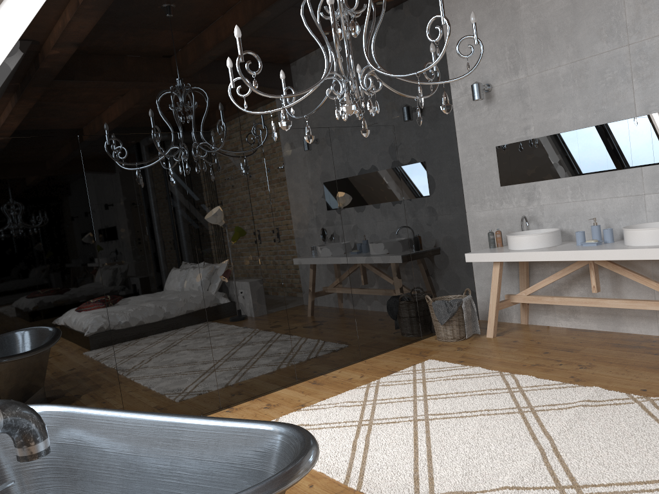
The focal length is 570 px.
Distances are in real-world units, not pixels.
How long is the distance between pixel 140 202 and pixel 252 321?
3.90ft

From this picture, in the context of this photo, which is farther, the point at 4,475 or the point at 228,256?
the point at 228,256

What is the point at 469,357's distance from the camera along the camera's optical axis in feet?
15.0

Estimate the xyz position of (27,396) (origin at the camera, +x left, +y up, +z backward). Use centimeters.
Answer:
(178, -88, -337)

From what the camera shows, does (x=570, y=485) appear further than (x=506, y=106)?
No

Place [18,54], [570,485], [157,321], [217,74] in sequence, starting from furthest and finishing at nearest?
1. [217,74]
2. [157,321]
3. [18,54]
4. [570,485]

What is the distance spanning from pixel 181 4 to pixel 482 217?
331 cm

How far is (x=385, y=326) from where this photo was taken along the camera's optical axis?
5.06 metres

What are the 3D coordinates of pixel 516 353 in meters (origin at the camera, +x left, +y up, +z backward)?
(-1.47, -0.84, -4.49)

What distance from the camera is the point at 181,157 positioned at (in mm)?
3980

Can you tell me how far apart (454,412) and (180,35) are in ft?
10.2

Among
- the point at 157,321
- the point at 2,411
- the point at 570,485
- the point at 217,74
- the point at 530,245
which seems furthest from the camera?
the point at 530,245

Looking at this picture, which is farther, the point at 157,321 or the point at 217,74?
the point at 217,74

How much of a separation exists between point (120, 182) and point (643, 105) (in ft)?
12.5

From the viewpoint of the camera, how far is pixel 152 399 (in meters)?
3.81

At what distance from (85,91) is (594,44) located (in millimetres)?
3778

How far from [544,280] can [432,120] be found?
1.84 metres

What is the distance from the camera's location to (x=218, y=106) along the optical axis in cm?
416

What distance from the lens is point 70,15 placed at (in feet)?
11.7

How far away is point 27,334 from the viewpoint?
11.1 ft

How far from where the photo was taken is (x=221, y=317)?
13.5 ft

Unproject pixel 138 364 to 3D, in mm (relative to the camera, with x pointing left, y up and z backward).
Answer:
(1261, -773, -3758)

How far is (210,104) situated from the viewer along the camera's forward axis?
412cm
